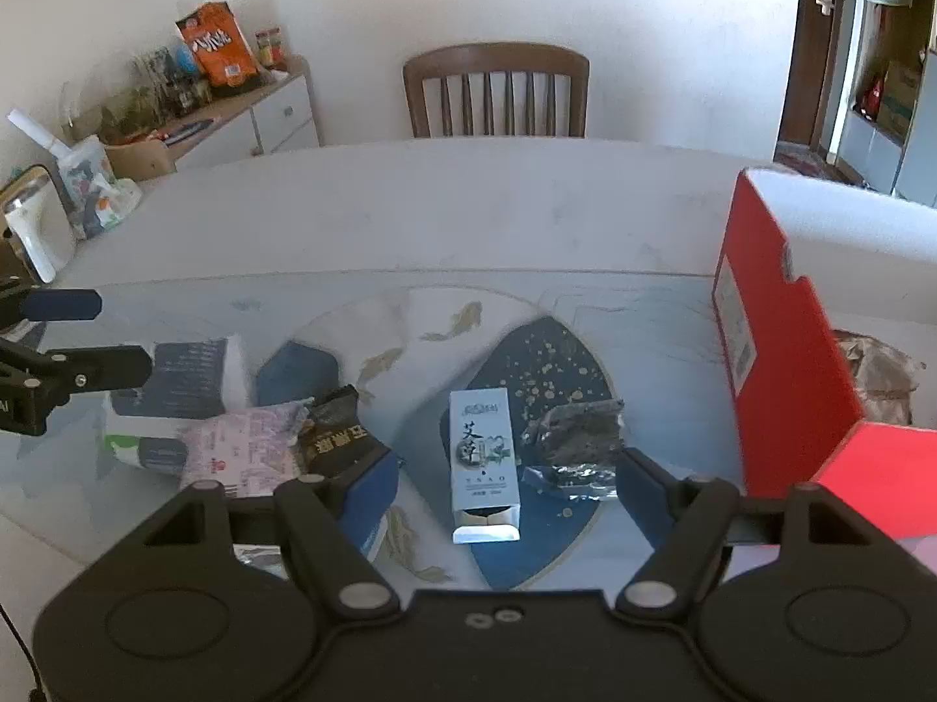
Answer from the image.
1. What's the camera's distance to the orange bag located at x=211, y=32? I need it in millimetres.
797mm.
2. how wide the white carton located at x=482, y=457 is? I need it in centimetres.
3.1cm.
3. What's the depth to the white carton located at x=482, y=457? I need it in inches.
8.9in.
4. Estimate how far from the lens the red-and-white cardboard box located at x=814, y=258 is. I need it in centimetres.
30.9cm.
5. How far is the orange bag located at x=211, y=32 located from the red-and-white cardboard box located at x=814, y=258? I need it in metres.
1.242m.
